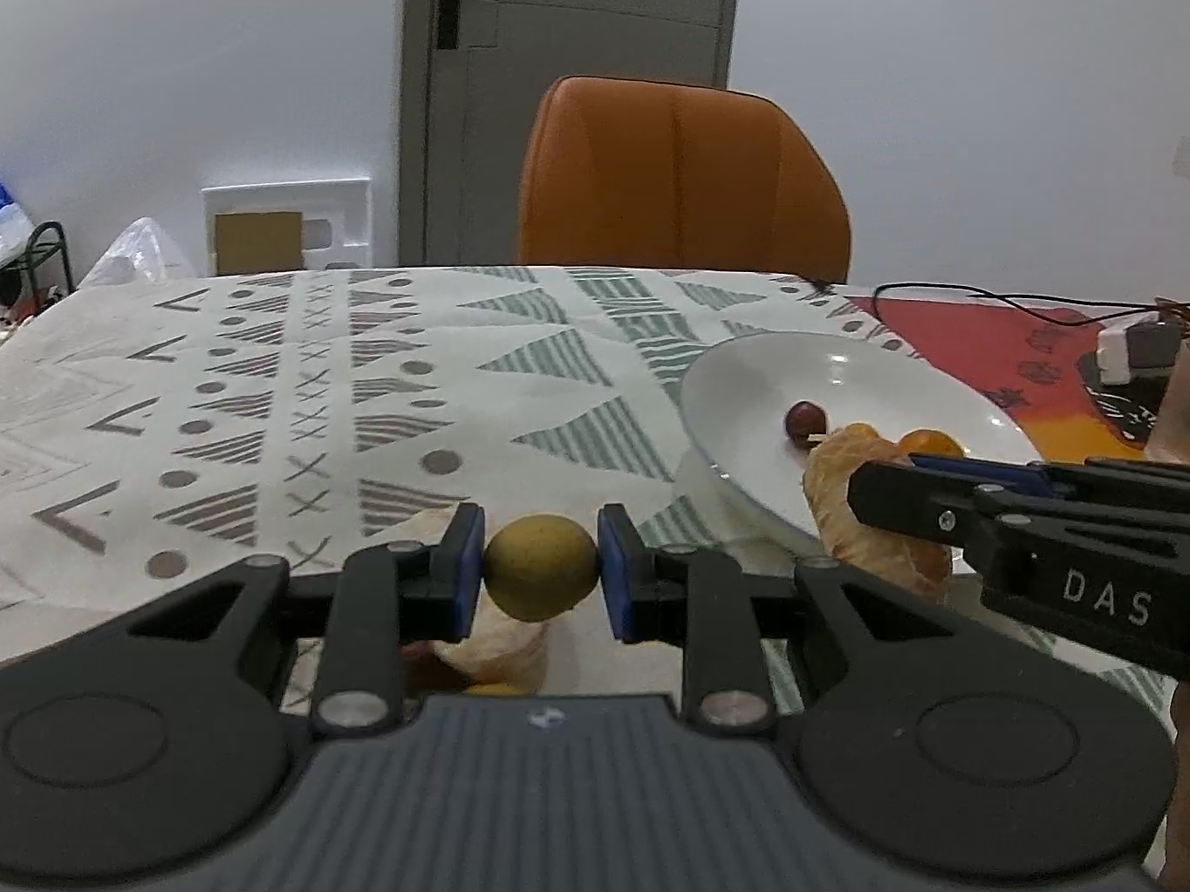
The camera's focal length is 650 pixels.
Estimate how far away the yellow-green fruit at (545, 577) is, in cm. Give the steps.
Physical span ~ 2.2 cm
Edge pixels: (516, 519), (562, 611)
Apparent span = sqrt((562 - 516)**2 + (611 - 519)**2) = 103 px
Distance = focal length * physical span / apparent span = 650 * 2.2 / 103 = 13.9 cm
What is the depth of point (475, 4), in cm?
144.2
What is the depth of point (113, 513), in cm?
23.6
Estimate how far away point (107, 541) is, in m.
0.225
